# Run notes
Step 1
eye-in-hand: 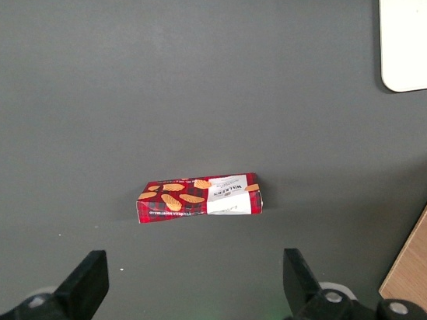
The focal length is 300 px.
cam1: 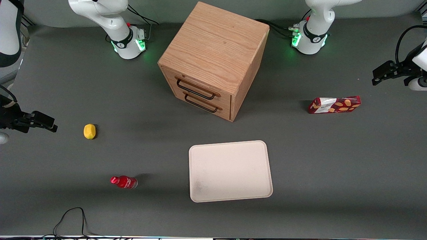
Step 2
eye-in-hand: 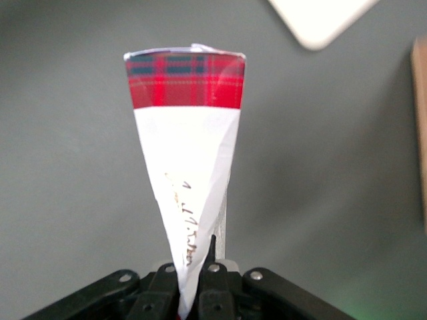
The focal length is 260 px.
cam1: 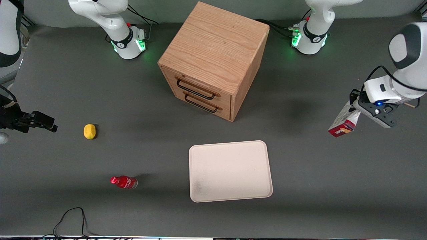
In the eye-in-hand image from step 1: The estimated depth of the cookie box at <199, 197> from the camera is 20.2 inches.
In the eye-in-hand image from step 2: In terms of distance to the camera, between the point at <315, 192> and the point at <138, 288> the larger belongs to the point at <315, 192>.
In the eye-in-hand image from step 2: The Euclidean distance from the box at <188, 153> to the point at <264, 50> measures 15.5 inches.
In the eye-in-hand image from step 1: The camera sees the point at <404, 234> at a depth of 23.8 inches.
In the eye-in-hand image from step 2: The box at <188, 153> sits 4.0 inches from the camera.
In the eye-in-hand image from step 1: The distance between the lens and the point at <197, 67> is 21.7 inches.
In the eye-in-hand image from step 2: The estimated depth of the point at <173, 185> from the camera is 4.1 inches.
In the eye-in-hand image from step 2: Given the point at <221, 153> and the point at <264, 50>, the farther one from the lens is the point at <264, 50>.
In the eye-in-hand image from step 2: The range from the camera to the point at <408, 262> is 20.3 inches.
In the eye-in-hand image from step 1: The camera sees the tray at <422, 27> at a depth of 20.6 inches.
